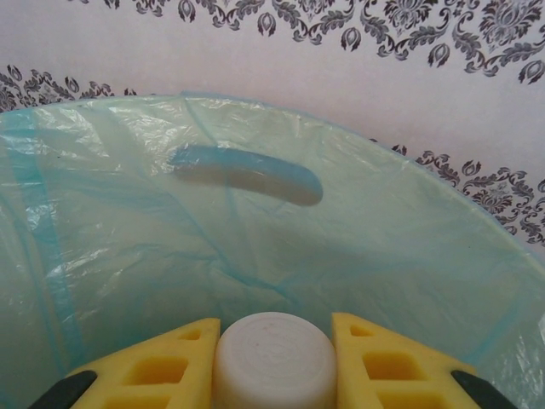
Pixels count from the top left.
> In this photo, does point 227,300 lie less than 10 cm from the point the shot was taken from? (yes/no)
No
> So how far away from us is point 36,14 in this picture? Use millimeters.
Somewhere near 269 mm.
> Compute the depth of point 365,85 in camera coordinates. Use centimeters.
Point 365,85 sits about 25 cm away.
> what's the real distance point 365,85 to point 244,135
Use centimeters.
Roughly 12 cm.
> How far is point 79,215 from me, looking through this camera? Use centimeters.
Looks like 18 cm.
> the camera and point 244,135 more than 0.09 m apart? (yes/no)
Yes
